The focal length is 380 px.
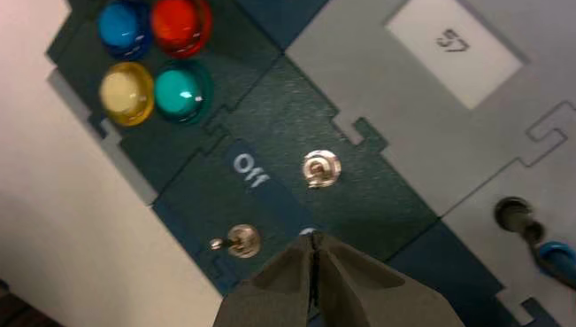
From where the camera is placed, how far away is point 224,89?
0.188m

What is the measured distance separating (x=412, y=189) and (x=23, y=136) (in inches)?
14.00

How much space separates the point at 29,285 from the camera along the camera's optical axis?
14.49 inches

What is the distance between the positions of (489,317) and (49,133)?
36.2cm

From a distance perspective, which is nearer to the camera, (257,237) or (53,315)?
(257,237)

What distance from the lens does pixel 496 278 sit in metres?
0.154

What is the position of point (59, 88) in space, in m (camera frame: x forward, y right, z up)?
(0.224, -0.135, 0.045)

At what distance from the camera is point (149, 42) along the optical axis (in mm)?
200

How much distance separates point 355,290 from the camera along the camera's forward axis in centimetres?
8.6

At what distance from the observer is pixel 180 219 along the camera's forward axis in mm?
203

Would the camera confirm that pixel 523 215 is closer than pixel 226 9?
Yes

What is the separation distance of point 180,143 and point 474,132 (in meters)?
0.141

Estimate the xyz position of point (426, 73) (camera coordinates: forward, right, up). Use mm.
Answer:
(158, 58, 37)

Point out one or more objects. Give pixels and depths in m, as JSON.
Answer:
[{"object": "grey display", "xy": [454, 42], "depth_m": 0.154}]

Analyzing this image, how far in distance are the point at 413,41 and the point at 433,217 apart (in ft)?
0.246

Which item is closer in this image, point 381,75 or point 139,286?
point 381,75

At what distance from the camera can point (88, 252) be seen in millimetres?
336

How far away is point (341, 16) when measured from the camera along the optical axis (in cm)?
16.7
